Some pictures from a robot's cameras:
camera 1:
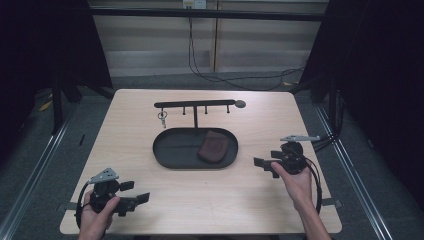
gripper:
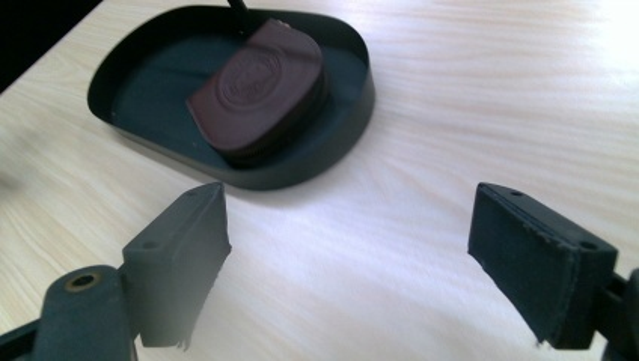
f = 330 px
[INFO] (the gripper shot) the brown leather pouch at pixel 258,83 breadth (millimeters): 107
